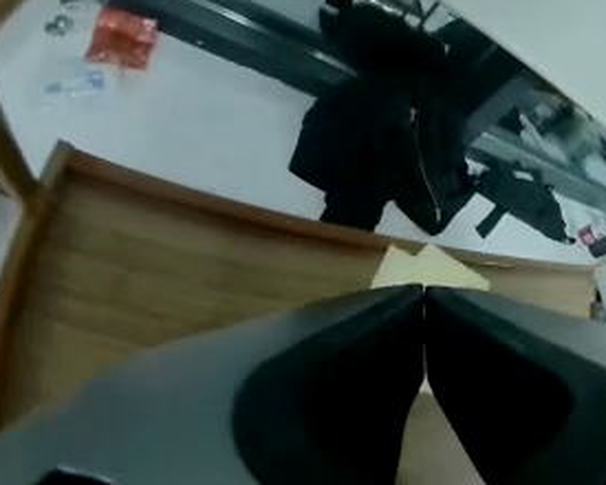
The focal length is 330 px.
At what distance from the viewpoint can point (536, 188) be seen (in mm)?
808

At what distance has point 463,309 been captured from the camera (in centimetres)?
9.0

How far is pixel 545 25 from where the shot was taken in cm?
36.0

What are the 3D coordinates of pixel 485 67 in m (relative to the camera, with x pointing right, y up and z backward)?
(0.405, 0.386, -0.601)

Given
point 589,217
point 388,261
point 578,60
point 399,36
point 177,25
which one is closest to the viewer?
point 388,261

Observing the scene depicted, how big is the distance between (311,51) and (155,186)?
62.0 centimetres

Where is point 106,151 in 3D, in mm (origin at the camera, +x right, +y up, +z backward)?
(-298, 116, -489)

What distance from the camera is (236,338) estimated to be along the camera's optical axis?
0.084m

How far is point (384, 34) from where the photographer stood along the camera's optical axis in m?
0.676

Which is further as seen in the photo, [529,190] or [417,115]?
[529,190]

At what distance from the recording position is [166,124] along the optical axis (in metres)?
0.542

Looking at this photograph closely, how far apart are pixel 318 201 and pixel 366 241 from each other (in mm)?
351

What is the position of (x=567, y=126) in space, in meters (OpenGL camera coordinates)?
(1.204, 0.470, -1.147)

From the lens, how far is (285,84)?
0.674m

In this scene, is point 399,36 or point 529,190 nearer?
point 399,36

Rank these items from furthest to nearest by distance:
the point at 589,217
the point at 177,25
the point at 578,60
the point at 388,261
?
the point at 589,217 > the point at 177,25 > the point at 578,60 > the point at 388,261

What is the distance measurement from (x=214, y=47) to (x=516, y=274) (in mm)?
667

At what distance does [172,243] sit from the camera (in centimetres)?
22.4

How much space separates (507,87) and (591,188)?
0.948 metres

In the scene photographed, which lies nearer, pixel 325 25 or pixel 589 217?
pixel 325 25

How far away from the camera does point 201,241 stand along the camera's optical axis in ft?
0.761

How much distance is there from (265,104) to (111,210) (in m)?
0.495

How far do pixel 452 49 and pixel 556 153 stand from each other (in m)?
0.785
